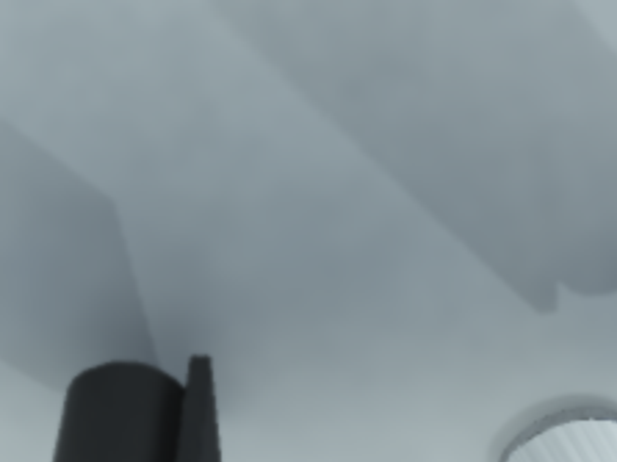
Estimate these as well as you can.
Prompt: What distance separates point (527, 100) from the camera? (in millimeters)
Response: 123 millimetres

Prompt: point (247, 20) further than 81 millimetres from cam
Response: Yep

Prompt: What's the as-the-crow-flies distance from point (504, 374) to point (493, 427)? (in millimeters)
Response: 9 millimetres

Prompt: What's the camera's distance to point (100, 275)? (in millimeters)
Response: 131 millimetres

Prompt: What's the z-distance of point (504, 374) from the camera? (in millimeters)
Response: 145 millimetres

